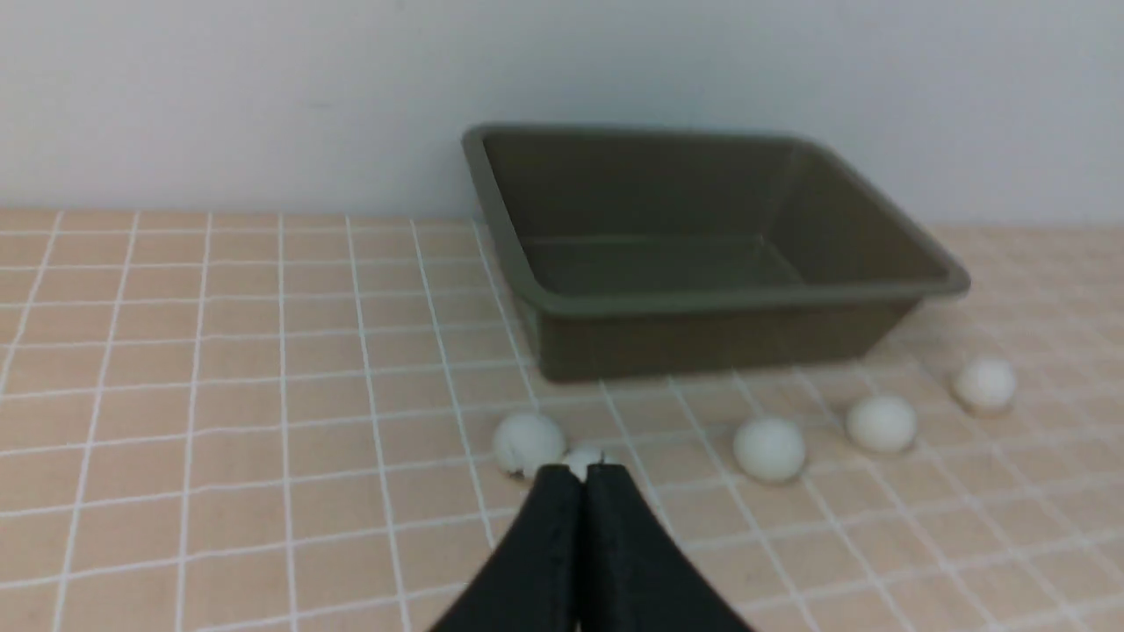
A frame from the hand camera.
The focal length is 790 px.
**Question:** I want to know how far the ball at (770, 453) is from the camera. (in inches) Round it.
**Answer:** 17in

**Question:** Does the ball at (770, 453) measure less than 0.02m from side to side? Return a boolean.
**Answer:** false

